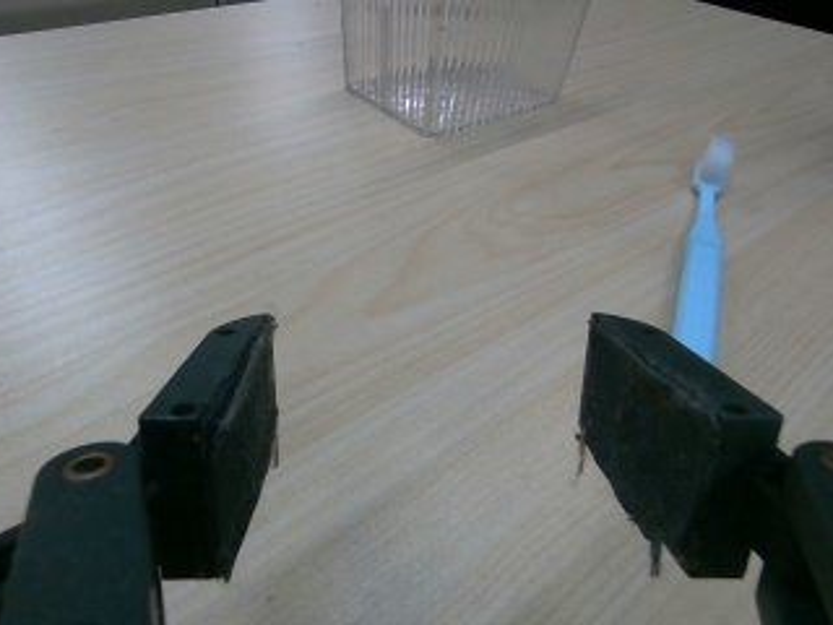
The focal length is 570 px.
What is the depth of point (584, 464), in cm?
14.3
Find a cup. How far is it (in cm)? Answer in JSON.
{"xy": [462, 61], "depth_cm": 25.7}
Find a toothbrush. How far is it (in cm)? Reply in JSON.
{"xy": [701, 259], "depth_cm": 20.3}
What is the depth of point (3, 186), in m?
0.226
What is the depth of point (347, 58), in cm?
30.4
